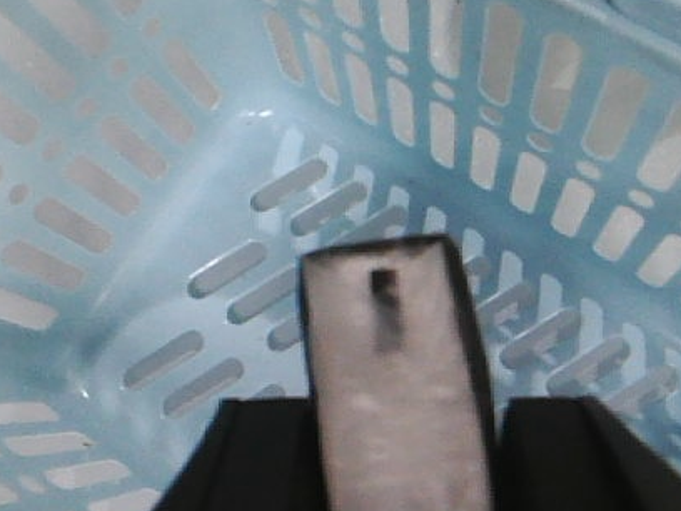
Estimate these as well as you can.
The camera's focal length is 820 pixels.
As far as I can tell, the spot at column 411, row 45 is 10.6 in from the camera.
As far as I can tell, the spot at column 82, row 460 is 12.6 in from the camera.
As far as I can tell, the spot at column 142, row 348 is 14.2 in from the camera.
As far as I can tell, the spot at column 97, row 27 is 11.2 in from the camera.
As far as I can tell, the spot at column 418, row 154 is 13.7 in from the camera.
As far as I can tell, the spot at column 15, row 179 is 11.4 in from the camera.
